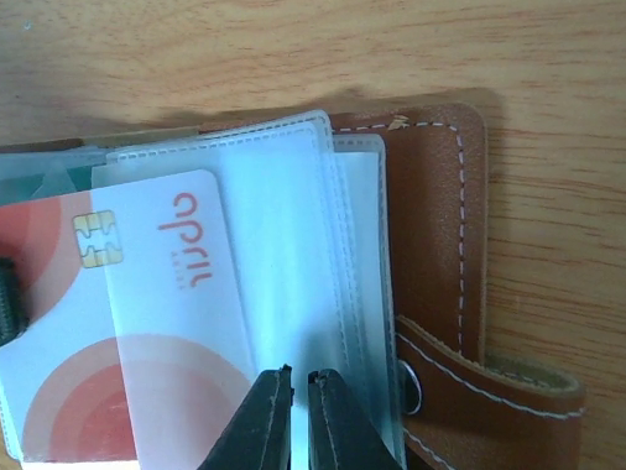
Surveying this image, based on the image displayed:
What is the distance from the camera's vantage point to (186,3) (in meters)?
0.103

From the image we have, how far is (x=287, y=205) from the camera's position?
0.285 feet

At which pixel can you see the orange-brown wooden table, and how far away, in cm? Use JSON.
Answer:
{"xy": [277, 6], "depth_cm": 9.2}

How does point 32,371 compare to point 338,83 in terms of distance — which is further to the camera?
point 32,371

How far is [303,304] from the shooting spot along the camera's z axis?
0.089m

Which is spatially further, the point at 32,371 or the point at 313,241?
the point at 32,371

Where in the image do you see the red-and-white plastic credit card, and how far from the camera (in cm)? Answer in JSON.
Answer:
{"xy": [151, 288], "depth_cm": 10.0}

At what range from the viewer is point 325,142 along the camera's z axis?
0.082m

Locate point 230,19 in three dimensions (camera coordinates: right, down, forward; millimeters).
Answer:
(-17, -44, 98)

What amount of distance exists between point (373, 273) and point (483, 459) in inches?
1.29

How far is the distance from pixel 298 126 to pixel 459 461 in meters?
0.061

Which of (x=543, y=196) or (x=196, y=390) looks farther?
(x=196, y=390)

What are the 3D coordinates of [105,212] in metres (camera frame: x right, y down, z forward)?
(-0.042, -0.005, 0.098)

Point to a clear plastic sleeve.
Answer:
(277, 217)

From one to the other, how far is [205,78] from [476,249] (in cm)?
6.7

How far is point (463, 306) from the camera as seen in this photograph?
0.266ft

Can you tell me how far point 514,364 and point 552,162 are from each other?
0.108 feet

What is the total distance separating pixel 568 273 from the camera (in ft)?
0.245

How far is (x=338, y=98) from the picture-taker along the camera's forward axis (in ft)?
0.292

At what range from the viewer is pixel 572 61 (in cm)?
6.9
